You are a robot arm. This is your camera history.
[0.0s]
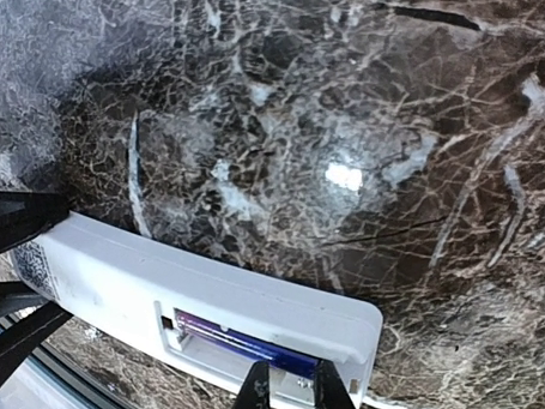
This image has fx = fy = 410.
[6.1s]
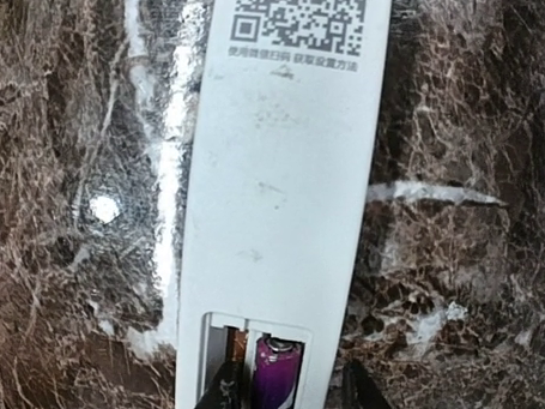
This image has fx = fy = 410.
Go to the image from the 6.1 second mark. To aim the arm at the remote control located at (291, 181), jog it 0.0 cm to the left and 5.2 cm up.
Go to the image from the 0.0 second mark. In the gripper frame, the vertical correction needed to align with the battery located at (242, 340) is 0.2 cm up.
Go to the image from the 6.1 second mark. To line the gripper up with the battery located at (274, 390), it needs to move 0.4 cm to the left.
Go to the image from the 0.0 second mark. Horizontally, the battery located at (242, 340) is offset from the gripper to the left.
